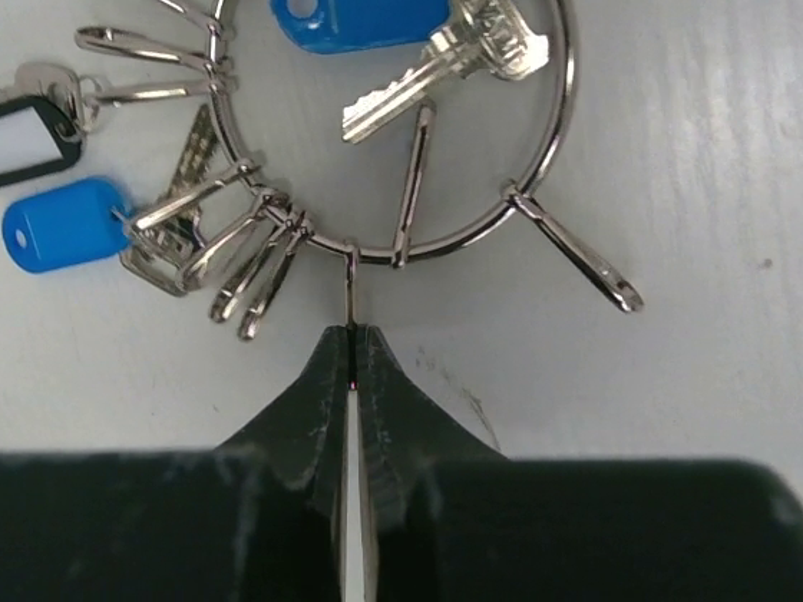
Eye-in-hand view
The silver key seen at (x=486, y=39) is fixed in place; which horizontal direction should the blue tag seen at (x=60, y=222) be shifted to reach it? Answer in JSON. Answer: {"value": "right"}
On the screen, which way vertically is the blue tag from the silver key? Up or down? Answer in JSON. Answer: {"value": "down"}
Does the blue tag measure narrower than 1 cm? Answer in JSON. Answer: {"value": false}
